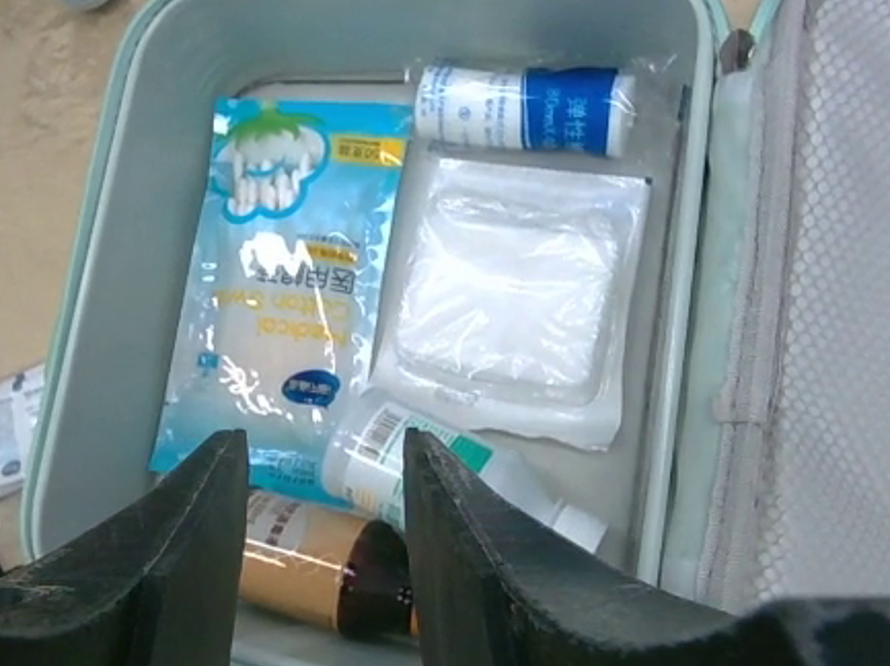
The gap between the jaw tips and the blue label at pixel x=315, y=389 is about 190 millimetres.
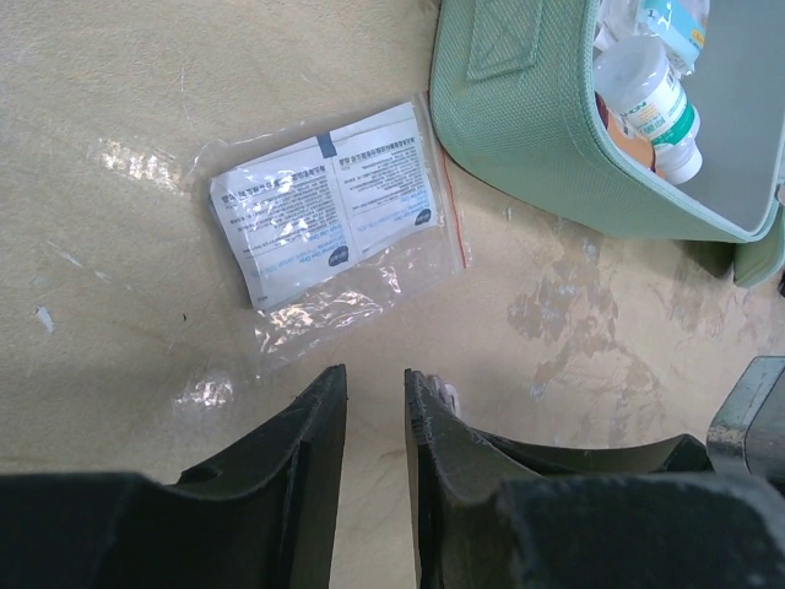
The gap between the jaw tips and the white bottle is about 219 millimetres.
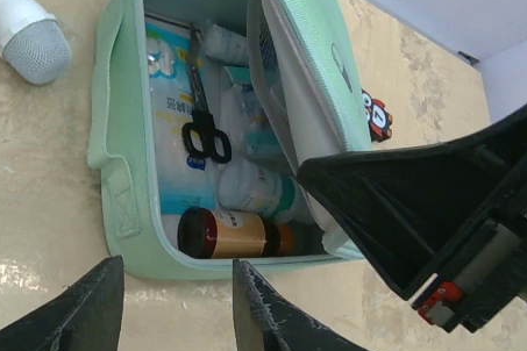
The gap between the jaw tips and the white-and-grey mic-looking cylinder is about 240 millimetres.
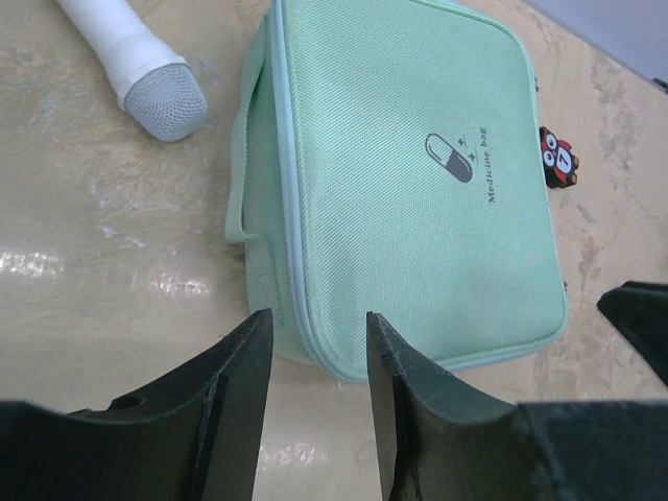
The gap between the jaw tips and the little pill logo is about 151 millimetres.
